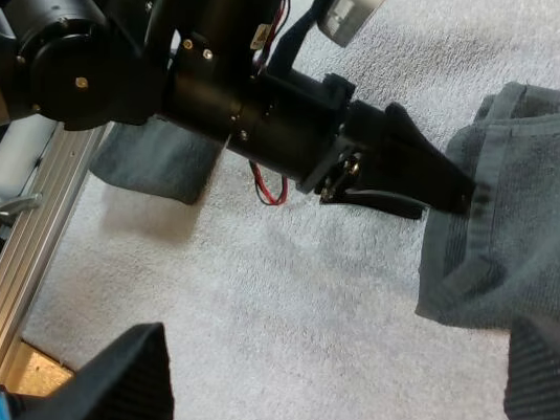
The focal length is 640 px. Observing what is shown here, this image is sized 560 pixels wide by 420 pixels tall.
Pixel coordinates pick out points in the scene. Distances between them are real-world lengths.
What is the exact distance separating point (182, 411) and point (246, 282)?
0.369 ft

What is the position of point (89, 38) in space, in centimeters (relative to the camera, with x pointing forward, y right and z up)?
(30.5, -8.9, 8.0)

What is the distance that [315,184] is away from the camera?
1.282 feet

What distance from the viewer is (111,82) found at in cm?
32.5

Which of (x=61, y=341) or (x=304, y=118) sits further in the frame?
(x=61, y=341)

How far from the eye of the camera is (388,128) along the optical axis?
1.128ft

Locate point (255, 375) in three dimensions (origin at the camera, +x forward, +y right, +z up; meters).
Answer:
(0.477, -0.018, -0.124)

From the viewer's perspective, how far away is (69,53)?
0.307 m

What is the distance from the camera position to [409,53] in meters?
0.492

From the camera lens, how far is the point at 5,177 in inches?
48.14

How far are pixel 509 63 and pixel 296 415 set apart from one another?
0.283 metres

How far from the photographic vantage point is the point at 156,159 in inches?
22.95

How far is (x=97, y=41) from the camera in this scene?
0.308 meters

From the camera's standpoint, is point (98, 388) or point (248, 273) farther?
point (248, 273)

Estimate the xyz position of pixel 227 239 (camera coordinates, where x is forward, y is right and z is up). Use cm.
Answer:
(54.4, -4.5, -2.5)

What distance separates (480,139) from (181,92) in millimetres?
203

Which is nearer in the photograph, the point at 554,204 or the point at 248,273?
the point at 554,204

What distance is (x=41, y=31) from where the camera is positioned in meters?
0.300

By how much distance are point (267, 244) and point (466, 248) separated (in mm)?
170

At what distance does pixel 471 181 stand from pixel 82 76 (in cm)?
23.3

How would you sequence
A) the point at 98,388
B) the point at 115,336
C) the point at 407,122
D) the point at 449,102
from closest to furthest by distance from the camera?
the point at 98,388 → the point at 407,122 → the point at 449,102 → the point at 115,336

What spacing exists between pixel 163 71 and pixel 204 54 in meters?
0.023

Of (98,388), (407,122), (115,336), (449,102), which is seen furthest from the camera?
(115,336)
